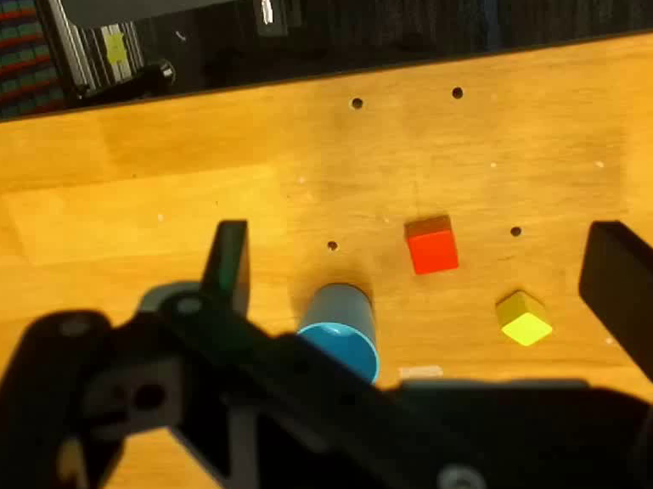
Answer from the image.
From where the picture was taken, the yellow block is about 532 millimetres away.
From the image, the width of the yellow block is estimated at 41 millimetres.
